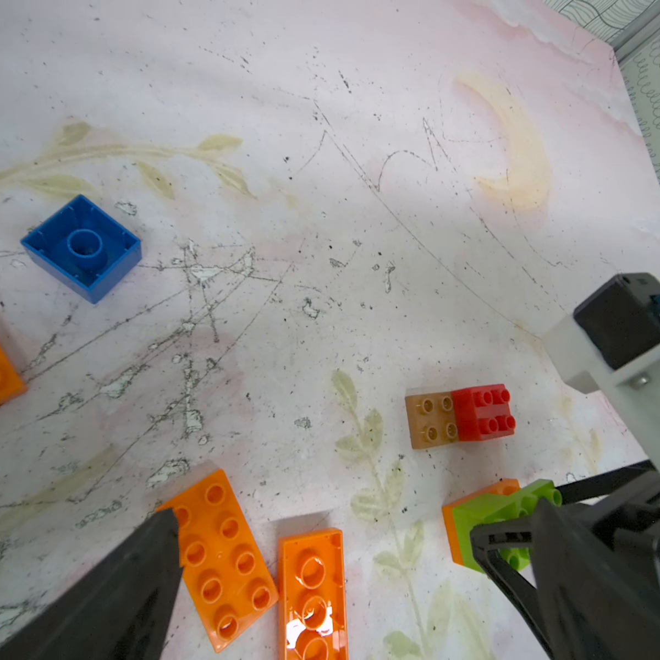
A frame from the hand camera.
If a rail moved the gripper sideways until it reached the blue square, would it carry the gripper left or right in the camera image?
Answer:
left
For someone looking through this camera's viewfinder, is the blue square on their right or left?
Answer:
left
